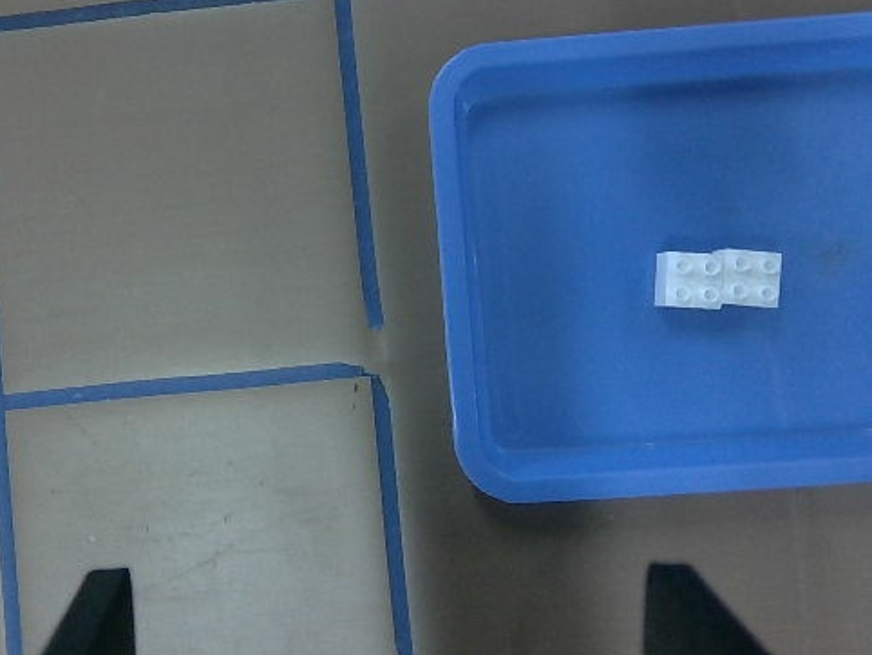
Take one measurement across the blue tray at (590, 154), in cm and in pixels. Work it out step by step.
Actual size ≈ 26.3 cm
Opposite edges: (664, 30), (692, 491)
Size in pixels = √((692 − 664)² + (491 − 30)²) = 462 px
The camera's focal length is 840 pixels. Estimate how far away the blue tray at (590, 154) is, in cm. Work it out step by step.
Depth = focal length × actual size / size in pixels = 840 × 26.3 / 462 = 47.8 cm
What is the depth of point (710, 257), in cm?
48.6
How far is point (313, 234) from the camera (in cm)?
52.0
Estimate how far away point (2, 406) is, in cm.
52.6
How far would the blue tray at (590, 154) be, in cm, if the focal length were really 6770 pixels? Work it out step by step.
Depth = focal length × actual size / size in pixels = 6770 × 26.3 / 462 = 385.4 cm
